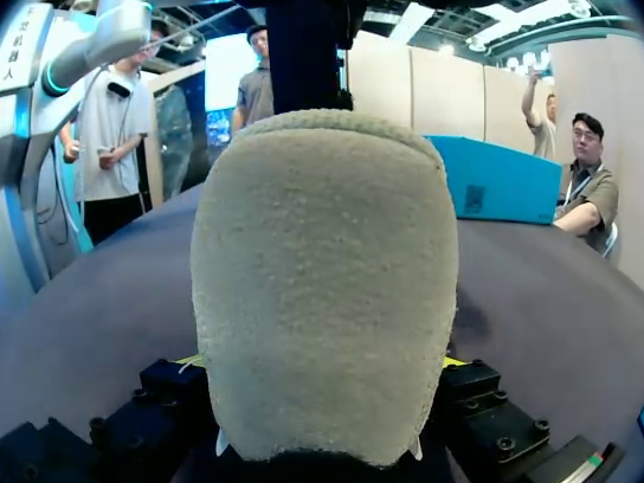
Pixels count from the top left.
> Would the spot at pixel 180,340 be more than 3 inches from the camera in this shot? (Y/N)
Y
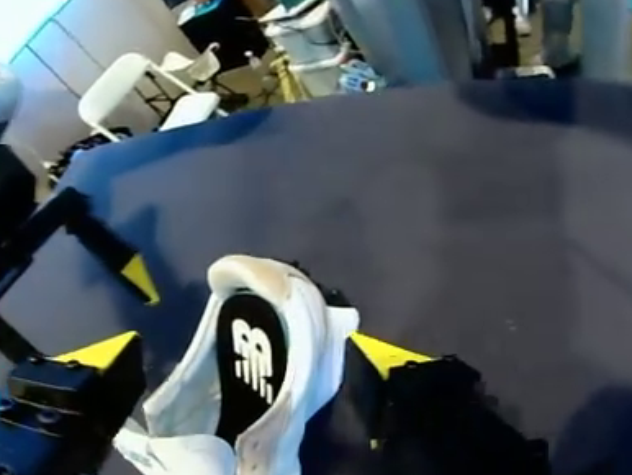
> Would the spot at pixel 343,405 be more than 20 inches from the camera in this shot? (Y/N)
N
